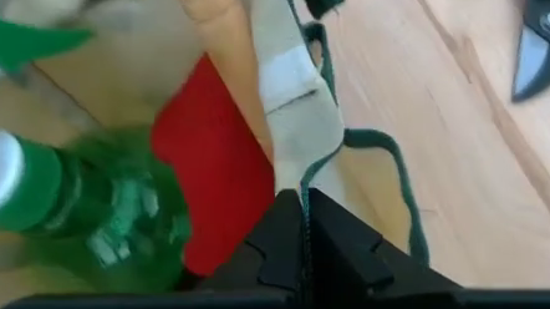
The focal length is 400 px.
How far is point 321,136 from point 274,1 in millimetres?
38

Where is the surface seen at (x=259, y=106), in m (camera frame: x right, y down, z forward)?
(-0.005, -0.015, 0.123)

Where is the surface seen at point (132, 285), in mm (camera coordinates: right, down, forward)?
(-61, 56, 173)

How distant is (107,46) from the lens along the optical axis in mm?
156

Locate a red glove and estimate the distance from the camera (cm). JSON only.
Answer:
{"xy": [210, 165], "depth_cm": 14.0}

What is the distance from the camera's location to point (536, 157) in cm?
20.9

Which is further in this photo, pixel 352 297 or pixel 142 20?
pixel 142 20

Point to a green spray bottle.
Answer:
(92, 209)

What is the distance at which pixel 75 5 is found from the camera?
0.455 feet

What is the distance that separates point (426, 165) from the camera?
0.711 ft

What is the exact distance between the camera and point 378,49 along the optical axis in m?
0.241

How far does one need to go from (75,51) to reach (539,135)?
0.739ft

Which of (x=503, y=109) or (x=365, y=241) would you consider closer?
(x=365, y=241)

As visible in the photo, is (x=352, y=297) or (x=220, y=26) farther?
(x=220, y=26)

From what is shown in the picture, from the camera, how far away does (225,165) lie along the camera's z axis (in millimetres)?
137

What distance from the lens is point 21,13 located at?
13.1cm

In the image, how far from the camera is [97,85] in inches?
6.67

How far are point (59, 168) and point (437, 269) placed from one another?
17.5cm

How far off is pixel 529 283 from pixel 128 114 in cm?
20.2
